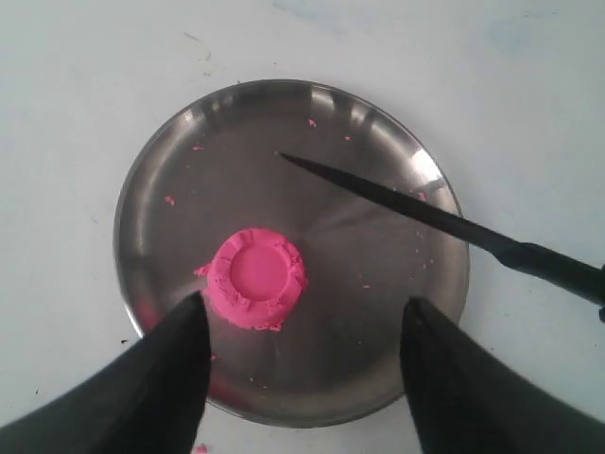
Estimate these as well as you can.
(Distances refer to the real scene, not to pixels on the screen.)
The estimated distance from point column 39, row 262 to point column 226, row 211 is 12.8 cm.
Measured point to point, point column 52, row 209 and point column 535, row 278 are 37.3 cm apart.
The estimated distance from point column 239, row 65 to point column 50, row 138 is 16.3 cm.
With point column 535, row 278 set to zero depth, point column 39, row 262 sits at -7.3 cm.
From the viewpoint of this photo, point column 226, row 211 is 34.9 cm away.
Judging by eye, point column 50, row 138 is 34.9 cm from the camera.
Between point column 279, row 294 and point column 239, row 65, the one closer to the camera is point column 279, row 294.
